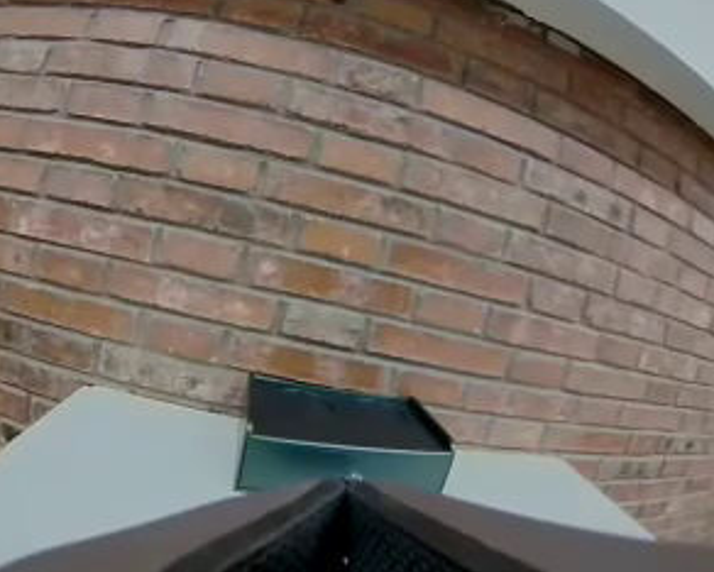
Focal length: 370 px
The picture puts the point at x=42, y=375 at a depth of 44.8 cm.
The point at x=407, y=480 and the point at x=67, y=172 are 60.6 cm apart.
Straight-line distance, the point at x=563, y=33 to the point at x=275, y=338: 64.6 cm.
